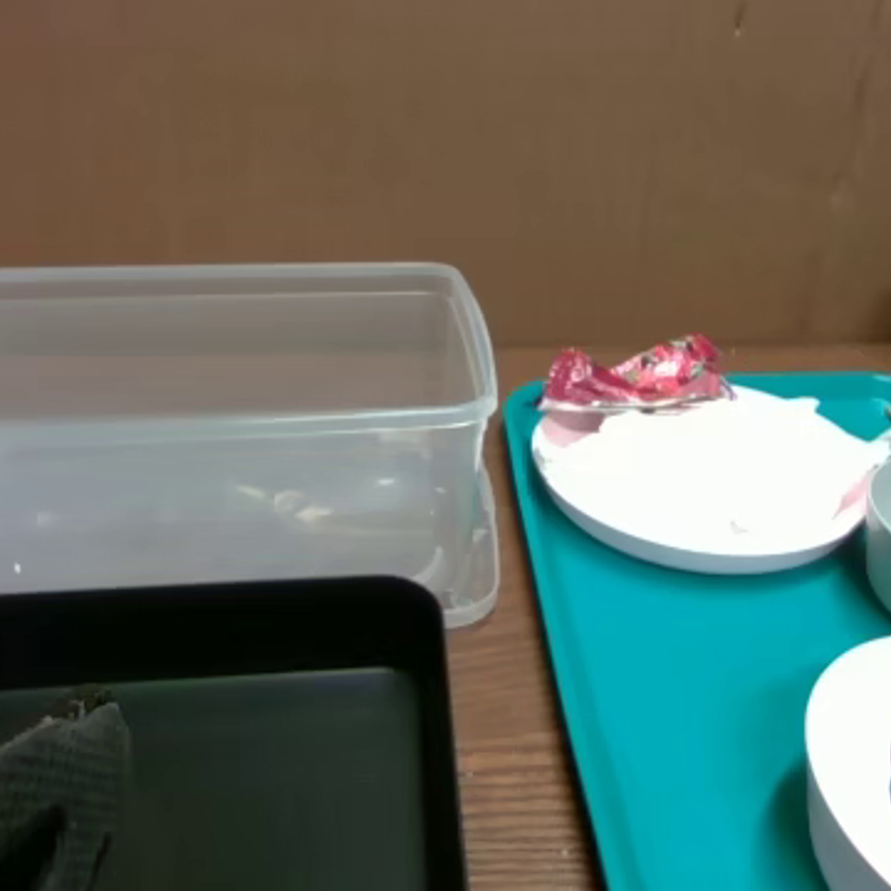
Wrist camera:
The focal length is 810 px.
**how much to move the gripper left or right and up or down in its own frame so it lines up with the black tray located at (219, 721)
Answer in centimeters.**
left by 11.0 centimeters, then down by 15.2 centimeters

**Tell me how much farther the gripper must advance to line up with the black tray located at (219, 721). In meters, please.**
0.153 meters

